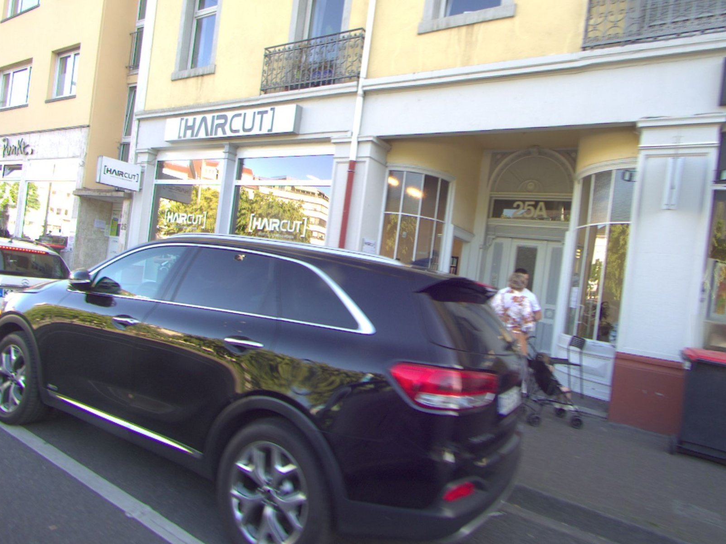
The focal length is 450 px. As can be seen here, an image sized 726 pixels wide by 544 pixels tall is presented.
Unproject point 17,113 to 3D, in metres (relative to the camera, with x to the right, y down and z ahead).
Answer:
(-11.44, -5.08, 15.54)

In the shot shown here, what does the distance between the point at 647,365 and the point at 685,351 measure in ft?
1.40

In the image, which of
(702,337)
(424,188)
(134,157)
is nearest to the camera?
(702,337)

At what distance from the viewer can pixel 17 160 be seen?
1533 centimetres

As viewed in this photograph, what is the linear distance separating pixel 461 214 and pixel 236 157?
4900 millimetres

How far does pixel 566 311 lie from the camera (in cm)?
704

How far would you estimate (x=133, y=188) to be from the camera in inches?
438

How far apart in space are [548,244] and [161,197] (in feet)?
30.6

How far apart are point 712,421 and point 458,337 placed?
362 centimetres

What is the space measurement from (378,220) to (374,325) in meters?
5.80

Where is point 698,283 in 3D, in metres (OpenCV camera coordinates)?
(3.86, 0.12, 4.98)

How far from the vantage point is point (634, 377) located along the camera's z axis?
517 centimetres

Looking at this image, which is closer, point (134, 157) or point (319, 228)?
point (134, 157)

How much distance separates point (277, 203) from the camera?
15.4 m

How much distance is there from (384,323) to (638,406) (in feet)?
14.7

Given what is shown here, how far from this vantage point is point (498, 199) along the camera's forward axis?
9.34 m

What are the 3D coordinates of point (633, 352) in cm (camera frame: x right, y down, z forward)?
(328, 94, 526)

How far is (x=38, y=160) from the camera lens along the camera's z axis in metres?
14.5

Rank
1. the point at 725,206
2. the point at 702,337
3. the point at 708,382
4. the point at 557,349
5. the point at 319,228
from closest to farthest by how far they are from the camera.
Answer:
1. the point at 708,382
2. the point at 725,206
3. the point at 702,337
4. the point at 557,349
5. the point at 319,228

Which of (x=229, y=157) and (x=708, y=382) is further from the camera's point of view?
(x=229, y=157)

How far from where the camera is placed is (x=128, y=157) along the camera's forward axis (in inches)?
529

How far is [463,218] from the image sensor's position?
8.69 metres

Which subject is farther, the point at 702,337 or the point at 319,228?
the point at 319,228
